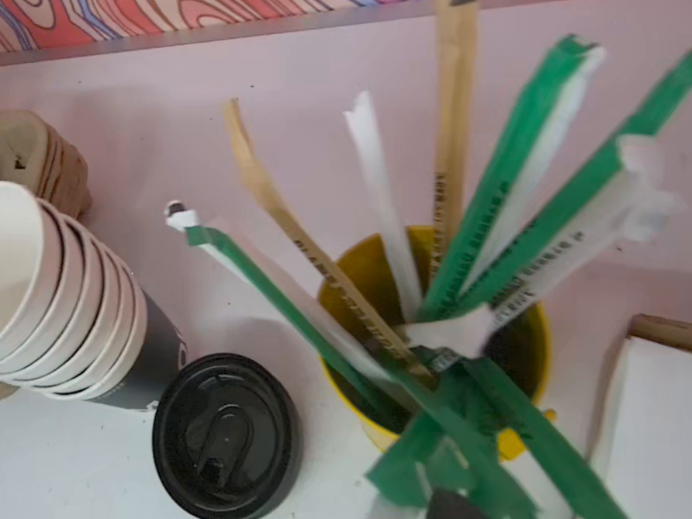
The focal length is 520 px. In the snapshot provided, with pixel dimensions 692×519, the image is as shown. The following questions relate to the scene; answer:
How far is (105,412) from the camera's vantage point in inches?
14.98

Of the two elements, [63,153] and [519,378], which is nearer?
[519,378]

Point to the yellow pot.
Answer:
[363,277]

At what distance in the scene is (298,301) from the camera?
0.769ft

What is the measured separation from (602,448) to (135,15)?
0.544 metres

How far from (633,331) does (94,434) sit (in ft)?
1.132

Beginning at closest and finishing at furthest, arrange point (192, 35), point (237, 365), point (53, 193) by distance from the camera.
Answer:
point (237, 365)
point (53, 193)
point (192, 35)

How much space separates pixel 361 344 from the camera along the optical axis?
264 mm

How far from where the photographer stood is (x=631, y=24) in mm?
445

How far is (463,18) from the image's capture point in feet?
0.687

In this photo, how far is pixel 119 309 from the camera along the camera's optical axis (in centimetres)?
29.1

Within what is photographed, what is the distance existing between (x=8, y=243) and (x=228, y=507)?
0.650ft

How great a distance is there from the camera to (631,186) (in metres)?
0.199

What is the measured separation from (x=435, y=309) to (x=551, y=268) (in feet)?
0.211

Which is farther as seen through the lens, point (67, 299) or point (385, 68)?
point (385, 68)

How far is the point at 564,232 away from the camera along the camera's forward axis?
8.75 inches

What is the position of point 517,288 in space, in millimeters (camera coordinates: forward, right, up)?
(247, 65, -10)

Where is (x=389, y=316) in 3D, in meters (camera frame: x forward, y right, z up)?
(0.312, 0.020, -0.028)
